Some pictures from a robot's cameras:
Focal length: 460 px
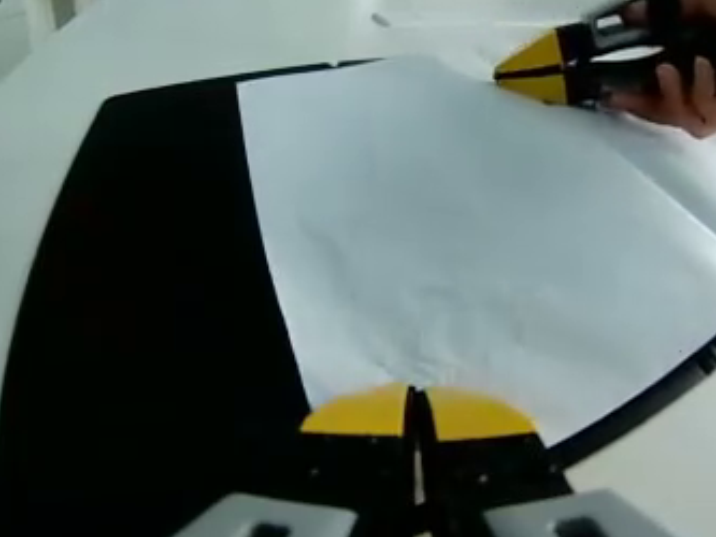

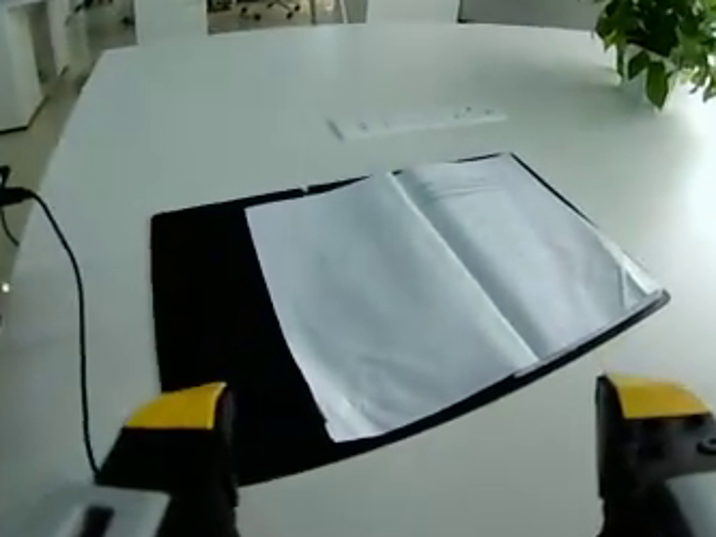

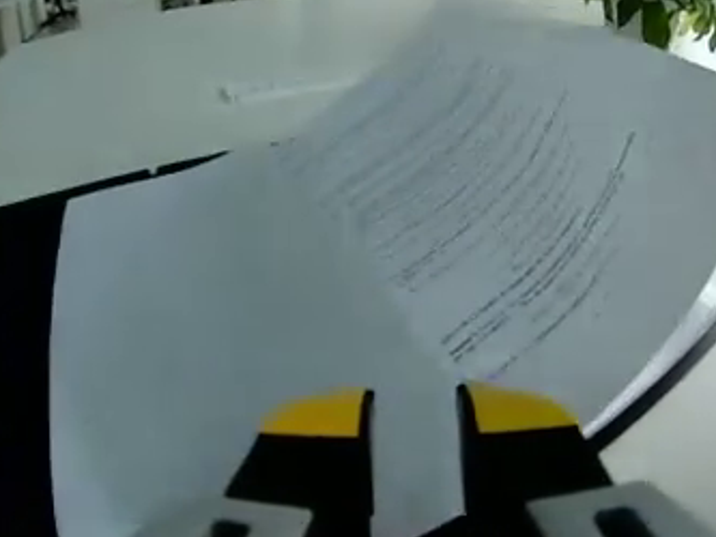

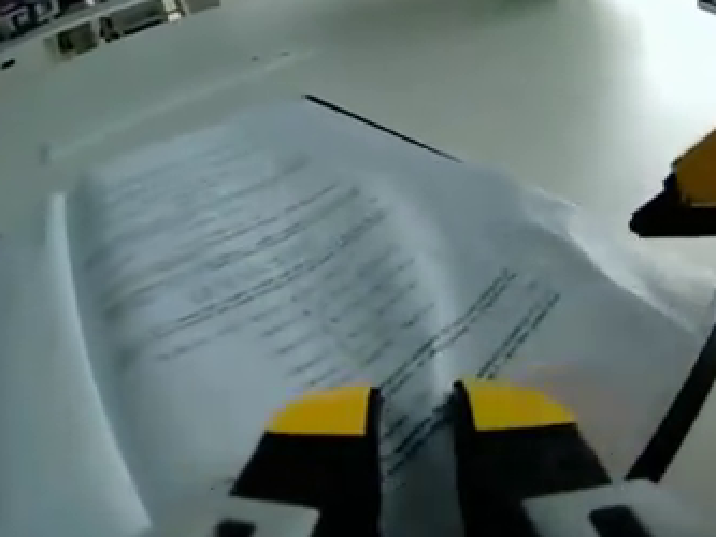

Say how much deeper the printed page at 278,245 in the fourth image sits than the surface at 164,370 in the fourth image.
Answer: 1.7 inches
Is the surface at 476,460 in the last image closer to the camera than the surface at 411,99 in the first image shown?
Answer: yes
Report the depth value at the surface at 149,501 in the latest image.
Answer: 4.3 inches
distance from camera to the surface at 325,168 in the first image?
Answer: 8.5 inches
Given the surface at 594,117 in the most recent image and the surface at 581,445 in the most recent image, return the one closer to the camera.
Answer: the surface at 581,445 in the most recent image
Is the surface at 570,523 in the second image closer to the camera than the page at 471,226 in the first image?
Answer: no
